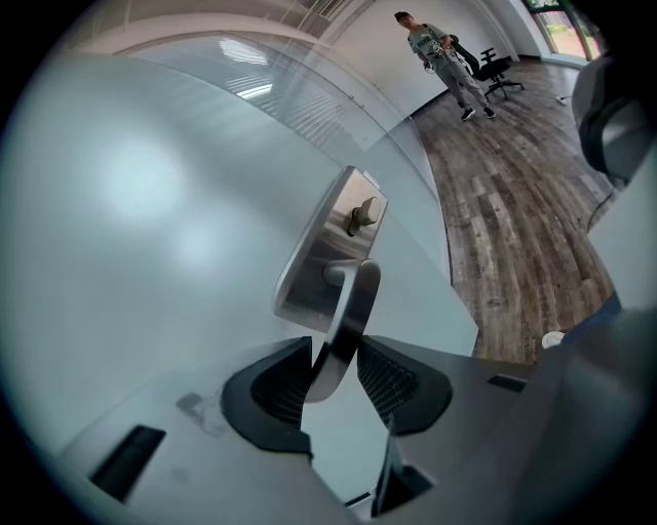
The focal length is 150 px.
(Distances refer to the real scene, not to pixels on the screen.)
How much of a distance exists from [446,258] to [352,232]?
3.705 feet

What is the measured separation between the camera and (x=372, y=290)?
9.9cm

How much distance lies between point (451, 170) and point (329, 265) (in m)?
1.966

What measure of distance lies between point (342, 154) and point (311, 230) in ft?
1.827

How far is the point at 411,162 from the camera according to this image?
3.518ft

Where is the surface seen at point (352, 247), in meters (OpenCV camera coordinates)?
(0.020, -0.012, 0.140)

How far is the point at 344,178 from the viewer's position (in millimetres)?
139

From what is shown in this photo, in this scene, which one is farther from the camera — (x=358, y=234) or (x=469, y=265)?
(x=469, y=265)

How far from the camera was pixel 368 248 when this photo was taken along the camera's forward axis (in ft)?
0.475

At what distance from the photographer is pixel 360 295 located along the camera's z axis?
0.096 metres

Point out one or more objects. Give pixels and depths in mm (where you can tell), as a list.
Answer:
- person (439, 62)
- metal lever handle (346, 323): 92 mm
- plate (320, 255): 130 mm
- office chair (494, 70)

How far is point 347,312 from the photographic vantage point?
0.093 metres

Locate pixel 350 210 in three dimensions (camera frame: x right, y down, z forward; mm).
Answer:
(18, -47, 139)

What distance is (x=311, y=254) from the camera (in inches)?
5.01

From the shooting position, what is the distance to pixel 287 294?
0.123 meters

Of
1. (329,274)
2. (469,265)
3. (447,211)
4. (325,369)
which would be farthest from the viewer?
(447,211)

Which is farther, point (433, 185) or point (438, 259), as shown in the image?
point (433, 185)
